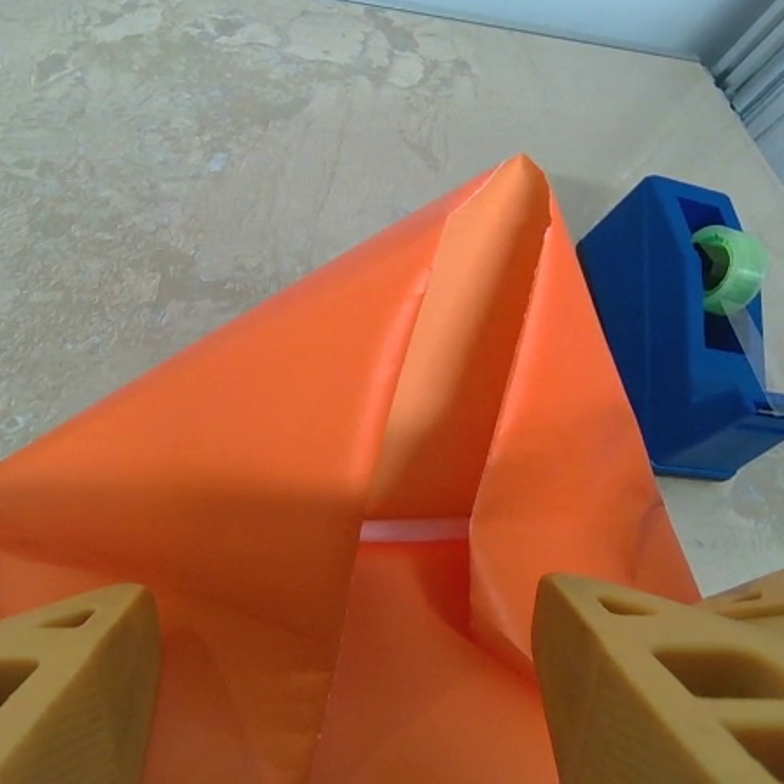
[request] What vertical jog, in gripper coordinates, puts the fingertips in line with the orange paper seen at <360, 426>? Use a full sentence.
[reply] In the gripper's own frame, the vertical correction needed to align with the orange paper seen at <360, 426> is 0.9 inches up.
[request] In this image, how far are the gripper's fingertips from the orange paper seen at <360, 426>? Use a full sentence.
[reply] The orange paper seen at <360, 426> lies roughly 1.0 inches from the fingertips.
